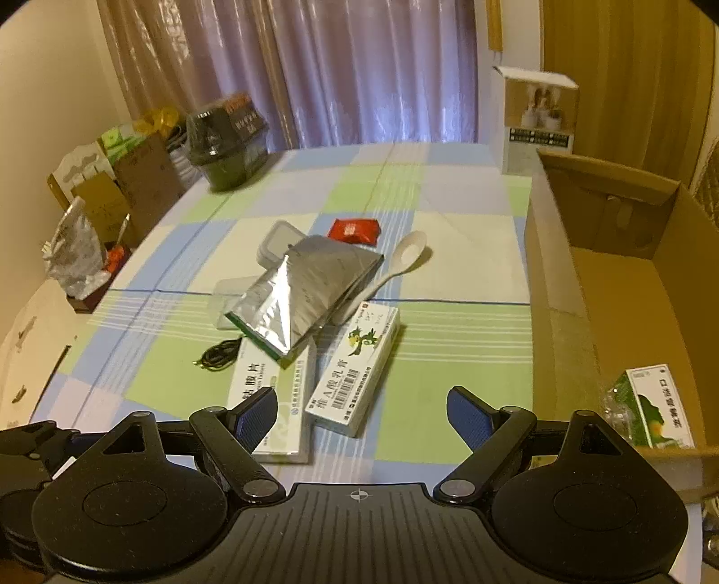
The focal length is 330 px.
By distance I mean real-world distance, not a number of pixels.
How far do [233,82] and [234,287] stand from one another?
4.528 ft

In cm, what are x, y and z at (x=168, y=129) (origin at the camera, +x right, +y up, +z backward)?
(-88.3, 85.7, -123.6)

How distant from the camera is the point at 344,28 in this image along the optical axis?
1.06 metres

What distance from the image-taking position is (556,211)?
0.23 metres

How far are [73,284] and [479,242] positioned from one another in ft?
4.17

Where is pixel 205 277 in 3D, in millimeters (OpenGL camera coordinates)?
(-215, 49, -445)

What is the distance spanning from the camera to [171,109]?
1.28 m

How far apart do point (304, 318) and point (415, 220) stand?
23.7cm

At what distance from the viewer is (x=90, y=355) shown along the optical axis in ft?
1.24

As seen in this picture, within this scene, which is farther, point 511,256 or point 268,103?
point 268,103

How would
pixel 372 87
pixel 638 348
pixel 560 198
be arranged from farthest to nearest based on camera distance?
pixel 372 87, pixel 560 198, pixel 638 348

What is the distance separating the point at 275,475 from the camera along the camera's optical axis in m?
0.25

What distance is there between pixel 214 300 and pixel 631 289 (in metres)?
0.53

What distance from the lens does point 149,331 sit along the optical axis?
1.279 ft

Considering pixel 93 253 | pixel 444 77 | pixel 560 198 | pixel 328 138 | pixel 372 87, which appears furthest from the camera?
pixel 328 138

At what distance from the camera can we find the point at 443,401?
27.7 centimetres

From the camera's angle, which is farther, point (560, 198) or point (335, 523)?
point (560, 198)

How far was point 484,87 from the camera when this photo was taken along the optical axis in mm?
1035

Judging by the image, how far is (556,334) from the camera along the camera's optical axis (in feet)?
0.68

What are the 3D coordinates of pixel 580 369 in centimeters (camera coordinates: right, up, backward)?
(12.1, -3.1, -15.3)

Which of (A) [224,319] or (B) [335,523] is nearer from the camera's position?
(B) [335,523]

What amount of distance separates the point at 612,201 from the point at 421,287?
0.27m

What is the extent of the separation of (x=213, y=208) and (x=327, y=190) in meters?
0.23
